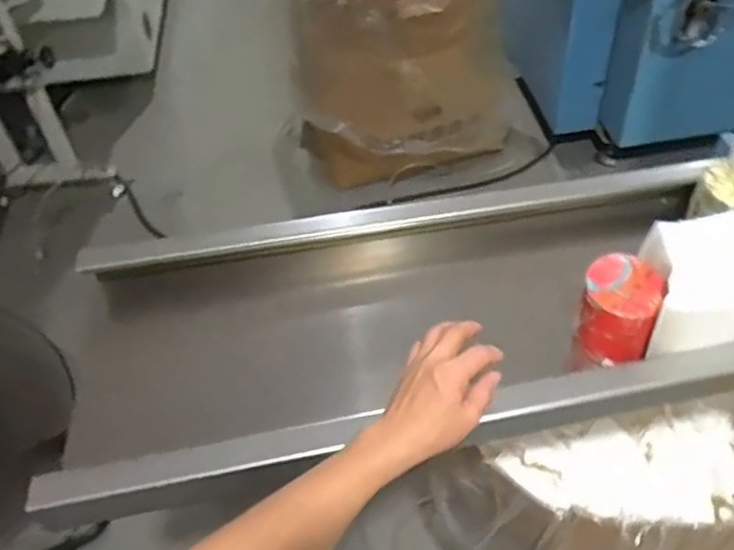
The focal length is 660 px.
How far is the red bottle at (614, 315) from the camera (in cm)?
72.2
